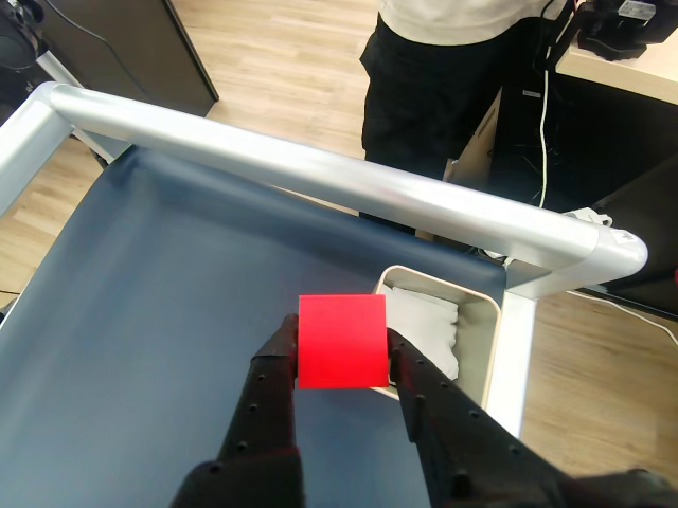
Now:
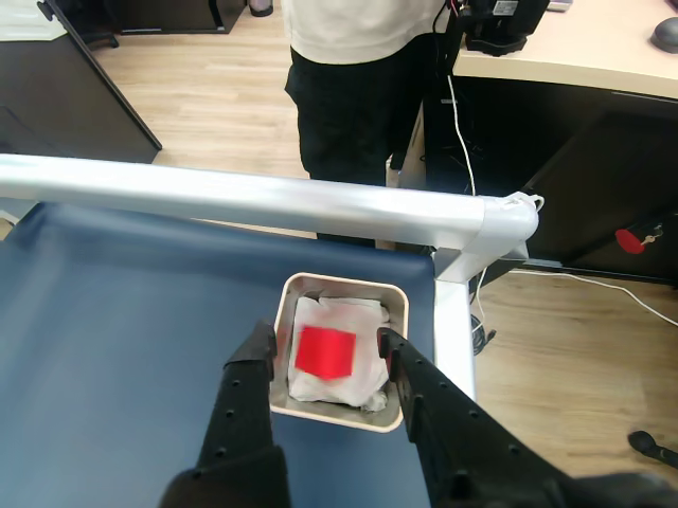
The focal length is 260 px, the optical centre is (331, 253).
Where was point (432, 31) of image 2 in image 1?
[540, 15]
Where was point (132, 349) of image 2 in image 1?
[211, 298]
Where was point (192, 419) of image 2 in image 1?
hidden
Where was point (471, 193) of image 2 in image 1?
[540, 202]
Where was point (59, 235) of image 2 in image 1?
[150, 180]
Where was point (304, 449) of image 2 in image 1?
[355, 418]
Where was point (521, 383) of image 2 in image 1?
[533, 398]
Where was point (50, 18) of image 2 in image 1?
out of view
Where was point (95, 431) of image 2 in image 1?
[174, 362]
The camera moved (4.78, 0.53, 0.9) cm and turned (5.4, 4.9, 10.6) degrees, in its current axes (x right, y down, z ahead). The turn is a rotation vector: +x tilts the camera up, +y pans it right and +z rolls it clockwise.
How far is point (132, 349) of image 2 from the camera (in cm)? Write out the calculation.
In image 1: (211, 298)
Lens distortion: small
Without the rotation = (211, 298) rotated by (-5.4, -4.9, -10.6) degrees = (193, 351)
Disparity in x = 193 − 132 = 61 px
Pixels from centre = 193 − 331 = -138 px
Depth = (focal length × move right − pixels from centre × move ahead) ÷ disparity = (260 × 4.78 − (-138) × 0.9) ÷ 61 = (1242.8 − (-124.2)) ÷ 61 = 1367 ÷ 61 = 22.4 cm
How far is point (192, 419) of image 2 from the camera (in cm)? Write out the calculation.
In image 1: hidden, so can't triangulate
Estimated depth ≈ 20.2 cm
